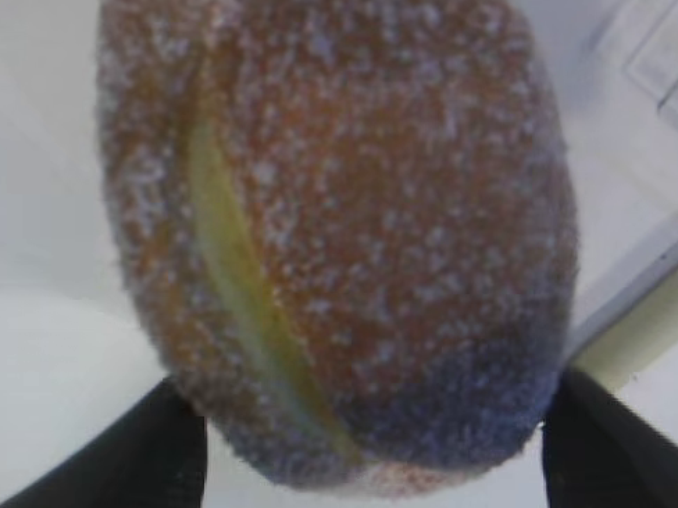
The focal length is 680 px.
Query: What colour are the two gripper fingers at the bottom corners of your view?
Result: They are black.
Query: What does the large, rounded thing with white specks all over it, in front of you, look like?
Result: It looks like a sugar-dusted doughnut or bread roll.
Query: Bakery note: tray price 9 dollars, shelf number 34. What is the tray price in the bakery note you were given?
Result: The tray price is 9 dollars.
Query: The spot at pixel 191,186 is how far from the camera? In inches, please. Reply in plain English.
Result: The z-distance from the camera to the spot at pixel 191,186 is 3.3 inches.
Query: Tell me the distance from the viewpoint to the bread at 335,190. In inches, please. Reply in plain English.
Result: From the lens, the bread at 335,190 is about 3.2 inches away.
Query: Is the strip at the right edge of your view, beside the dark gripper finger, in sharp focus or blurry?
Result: It is blurry.
